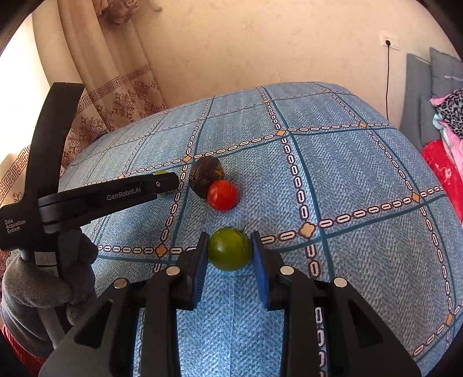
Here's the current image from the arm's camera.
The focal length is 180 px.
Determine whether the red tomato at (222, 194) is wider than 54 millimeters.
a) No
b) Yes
a
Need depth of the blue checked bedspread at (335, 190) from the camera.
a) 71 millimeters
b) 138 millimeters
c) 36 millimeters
b
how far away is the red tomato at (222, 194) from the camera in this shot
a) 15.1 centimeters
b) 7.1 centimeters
a
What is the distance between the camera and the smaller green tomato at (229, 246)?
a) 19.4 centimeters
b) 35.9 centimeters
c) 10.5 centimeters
c
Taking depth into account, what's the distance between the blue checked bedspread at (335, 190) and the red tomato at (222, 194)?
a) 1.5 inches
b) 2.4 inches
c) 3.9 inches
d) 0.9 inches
c
